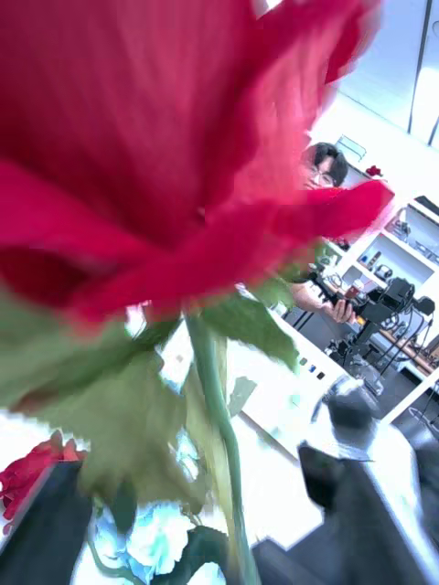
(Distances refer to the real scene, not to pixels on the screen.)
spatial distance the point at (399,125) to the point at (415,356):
13.2 feet
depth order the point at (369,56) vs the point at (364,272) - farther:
the point at (364,272)
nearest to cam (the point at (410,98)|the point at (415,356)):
the point at (415,356)
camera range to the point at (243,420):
2.1 feet
